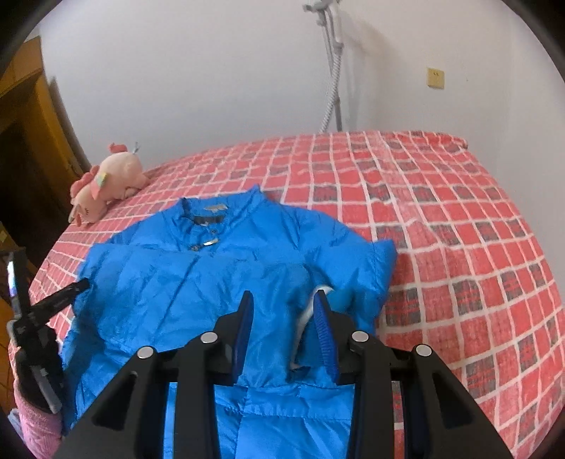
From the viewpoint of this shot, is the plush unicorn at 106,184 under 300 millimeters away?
No.

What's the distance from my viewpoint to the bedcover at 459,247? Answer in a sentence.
I'd say 226 millimeters.

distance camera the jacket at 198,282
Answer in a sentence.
It's roughly 220 millimeters from the lens.

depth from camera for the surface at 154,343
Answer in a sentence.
The surface at 154,343 sits about 174 millimeters away.

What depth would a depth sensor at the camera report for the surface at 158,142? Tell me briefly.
1022 millimeters, roughly.

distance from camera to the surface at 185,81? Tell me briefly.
Estimated at 756 millimeters.

